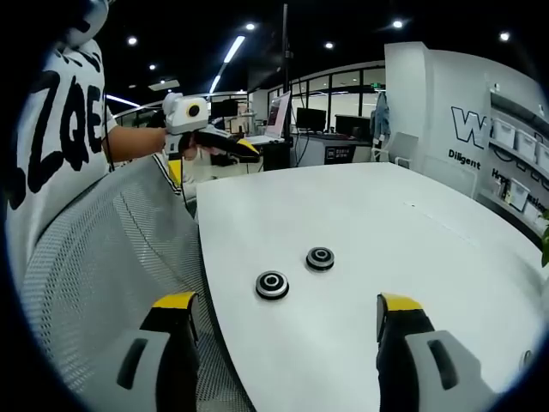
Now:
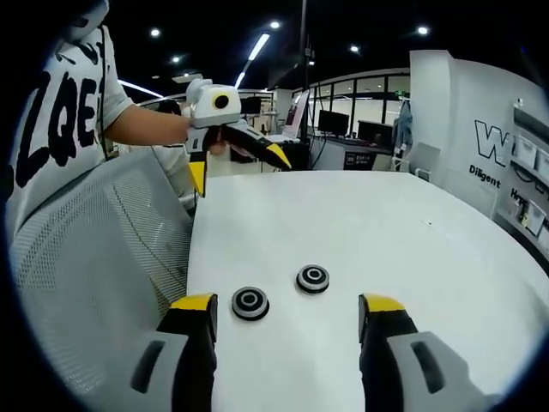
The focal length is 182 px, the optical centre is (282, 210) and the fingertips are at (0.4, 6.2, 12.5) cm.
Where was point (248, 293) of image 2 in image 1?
[270, 275]
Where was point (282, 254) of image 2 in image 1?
[288, 241]
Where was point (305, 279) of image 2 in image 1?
[314, 258]
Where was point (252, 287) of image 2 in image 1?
[273, 270]
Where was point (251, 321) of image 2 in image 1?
[274, 300]
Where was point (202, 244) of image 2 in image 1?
[210, 241]
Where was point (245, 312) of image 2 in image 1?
[269, 292]
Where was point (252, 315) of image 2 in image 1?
[275, 294]
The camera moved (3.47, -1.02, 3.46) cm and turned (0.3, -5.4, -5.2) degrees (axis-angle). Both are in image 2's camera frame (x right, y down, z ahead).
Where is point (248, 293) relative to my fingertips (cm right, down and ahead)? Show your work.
Match in image 1: (270, 275)
Lens distortion: too large to triangulate
Estimated depth ≈ 19.6 cm
Right of the camera ≈ -4.1 cm
Down from the camera ≈ 9.8 cm
From the fingertips = (right, down, depth) − fingertips = (-4.1, 9.8, 19.6) − (0.4, 6.2, 12.5) = (-4.5, 3.6, 7.1) cm
Would closing now pinch that exact spot? no
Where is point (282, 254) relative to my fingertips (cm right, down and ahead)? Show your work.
Match in image 1: (288, 241)
Lens distortion: small
With the camera's turn undone = (288, 241) rotated by (-0.3, 5.4, 5.2) degrees = (302, 243)
Disparity in x = 302 − 282 = 20 px
Pixels from centre = 302 − 282 = 20 px
Depth = (focal length × move right − pixels from centre × move ahead) ÷ disparity = (182 × 3.47 − 20 × 3.46) ÷ 20 = (631.54 − 69.2) ÷ 20 = 562.34 ÷ 20 = 28.1 cm
Right of the camera ≈ -0.1 cm
Down from the camera ≈ 7.0 cm
From the fingertips = (right, down, depth) − fingertips = (-0.1, 7.0, 28.1) − (0.4, 6.2, 12.5) = (-0.5, 0.8, 15.6) cm
Would closing now pinch that exact spot? no
